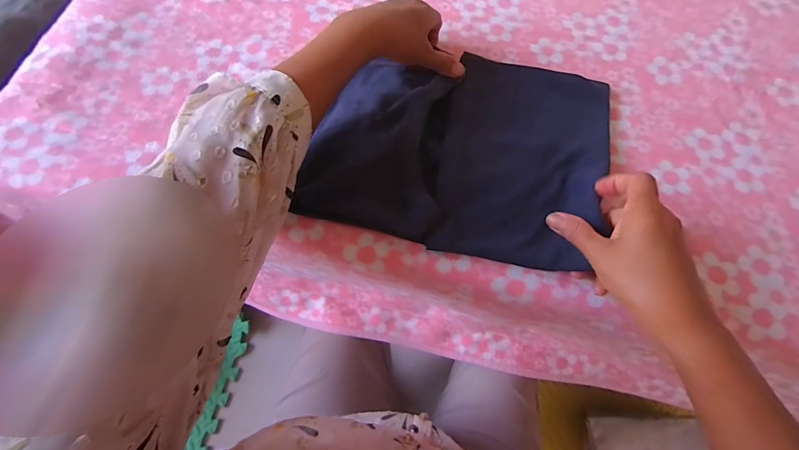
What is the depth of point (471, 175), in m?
0.380
